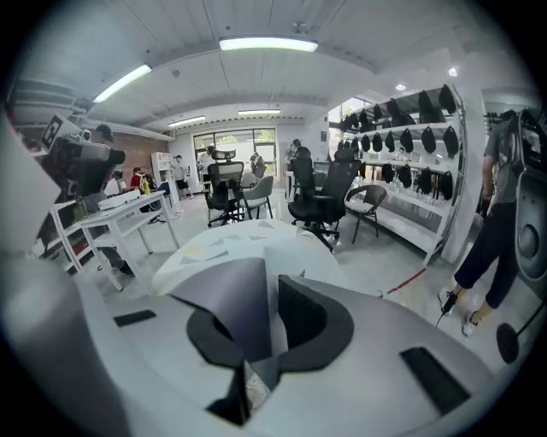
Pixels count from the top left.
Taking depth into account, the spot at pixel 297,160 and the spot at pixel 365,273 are one hundred fifty centimetres apart.
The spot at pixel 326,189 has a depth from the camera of one hundred fifty centimetres.
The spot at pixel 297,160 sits one hundred sixty centimetres from the camera.
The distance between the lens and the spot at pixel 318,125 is four hundred thirty-six centimetres.
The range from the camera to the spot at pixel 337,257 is one hundred twenty-four centimetres.
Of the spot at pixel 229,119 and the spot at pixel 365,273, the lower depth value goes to the spot at pixel 365,273.
